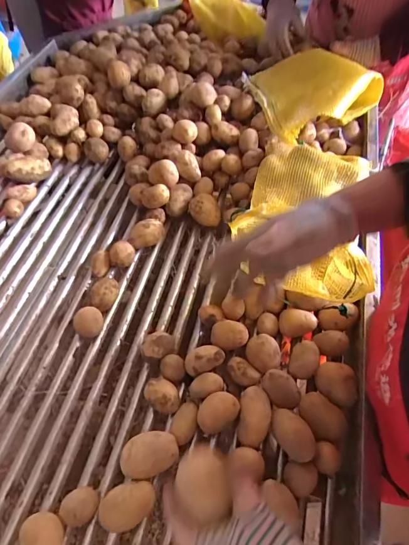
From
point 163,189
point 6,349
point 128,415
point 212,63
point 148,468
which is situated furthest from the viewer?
point 212,63

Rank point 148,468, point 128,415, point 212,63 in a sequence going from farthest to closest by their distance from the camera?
point 212,63 → point 128,415 → point 148,468

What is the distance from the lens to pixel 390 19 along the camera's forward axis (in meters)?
0.847

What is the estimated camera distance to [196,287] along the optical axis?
2.297 ft

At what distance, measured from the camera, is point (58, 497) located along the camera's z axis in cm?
50.1

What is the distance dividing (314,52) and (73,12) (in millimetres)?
708

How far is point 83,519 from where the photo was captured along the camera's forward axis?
474 millimetres

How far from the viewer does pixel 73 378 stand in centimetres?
60.9

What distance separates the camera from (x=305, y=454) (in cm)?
48.9

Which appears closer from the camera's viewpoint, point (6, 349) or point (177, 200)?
point (6, 349)

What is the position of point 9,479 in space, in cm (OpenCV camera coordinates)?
(-28.2, 30.0, 52.4)

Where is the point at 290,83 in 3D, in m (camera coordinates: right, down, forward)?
(0.191, -0.422, 0.808)

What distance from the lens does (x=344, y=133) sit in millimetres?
855

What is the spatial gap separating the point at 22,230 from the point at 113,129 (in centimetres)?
31.4

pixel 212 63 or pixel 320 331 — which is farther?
pixel 212 63

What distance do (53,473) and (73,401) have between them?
102 mm

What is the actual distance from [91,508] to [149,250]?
44.2 centimetres

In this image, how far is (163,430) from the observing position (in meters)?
0.555

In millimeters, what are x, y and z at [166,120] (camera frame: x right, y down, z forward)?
(-89, -355, 846)

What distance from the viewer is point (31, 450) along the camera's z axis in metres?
0.546

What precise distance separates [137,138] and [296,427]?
71.2 centimetres

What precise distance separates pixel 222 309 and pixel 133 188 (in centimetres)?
34.2

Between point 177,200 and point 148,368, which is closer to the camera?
point 148,368
